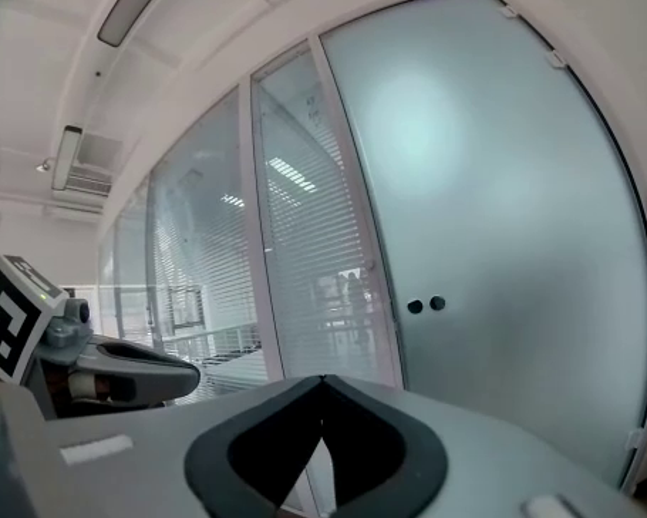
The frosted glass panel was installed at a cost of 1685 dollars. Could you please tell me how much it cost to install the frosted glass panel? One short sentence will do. Installing the frosted glass panel cost 1685 dollars.
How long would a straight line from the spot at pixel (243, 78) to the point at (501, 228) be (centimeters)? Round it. Around 136 centimetres, point to point.
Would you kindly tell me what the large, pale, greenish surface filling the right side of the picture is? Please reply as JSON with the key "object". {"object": "frosted glass panel"}
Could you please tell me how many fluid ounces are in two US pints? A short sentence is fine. Two US pints equal 32 US fluid ounces.
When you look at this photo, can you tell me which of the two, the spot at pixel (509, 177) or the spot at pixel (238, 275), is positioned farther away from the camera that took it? It's the spot at pixel (238, 275).
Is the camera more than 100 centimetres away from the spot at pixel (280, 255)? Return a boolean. False
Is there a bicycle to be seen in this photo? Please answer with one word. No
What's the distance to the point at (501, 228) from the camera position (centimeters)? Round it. Roughly 46 centimetres.
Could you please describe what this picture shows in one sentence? A wide-angle view from a gripper camera shows a frosted glass panel beside clear glass panes with blinds behind them, under a white ceiling with lights, with dark gripper fingers at the bottom and another device at the left.
